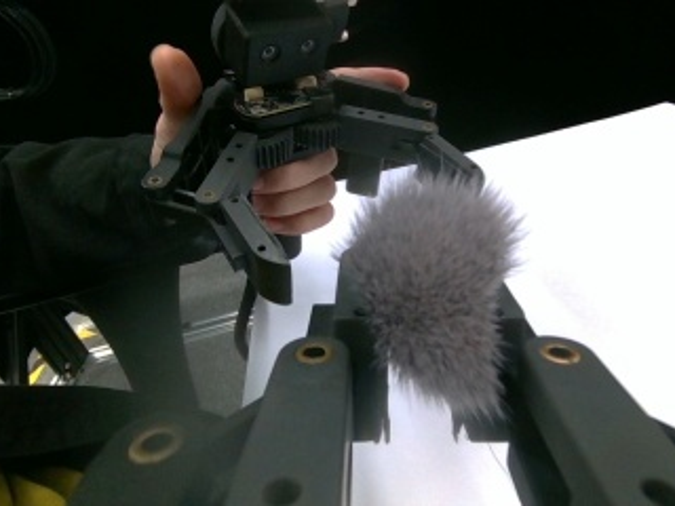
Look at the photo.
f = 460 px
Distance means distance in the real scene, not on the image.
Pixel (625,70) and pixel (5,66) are 42.8 in apart.
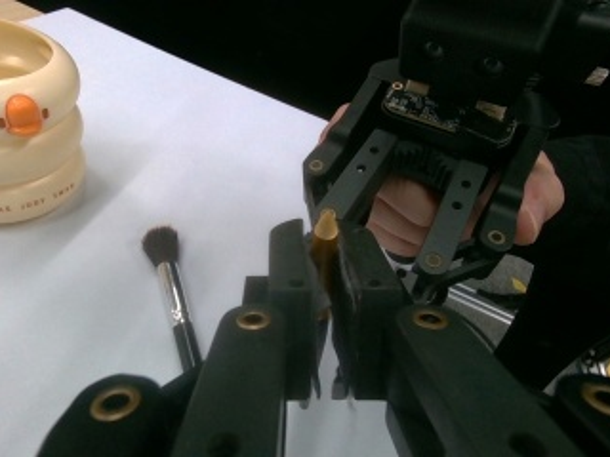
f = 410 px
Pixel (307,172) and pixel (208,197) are 7.5 in apart.
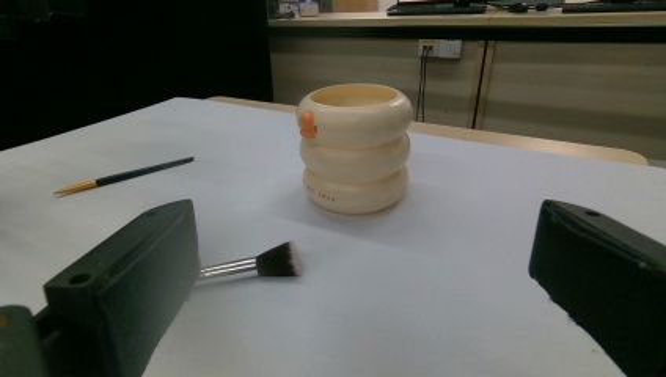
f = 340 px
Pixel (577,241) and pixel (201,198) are 13.1 in apart.
